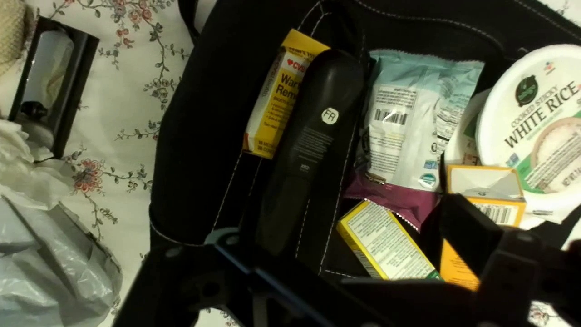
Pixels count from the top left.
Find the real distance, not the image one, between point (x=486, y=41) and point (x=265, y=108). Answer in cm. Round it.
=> Approx. 21 cm
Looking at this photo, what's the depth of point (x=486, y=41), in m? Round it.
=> Approx. 0.31 m
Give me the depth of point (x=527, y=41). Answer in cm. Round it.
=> Approx. 35 cm
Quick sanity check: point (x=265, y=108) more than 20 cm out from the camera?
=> Yes
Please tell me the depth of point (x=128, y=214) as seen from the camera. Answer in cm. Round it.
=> Approx. 39 cm
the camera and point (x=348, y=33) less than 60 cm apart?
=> Yes
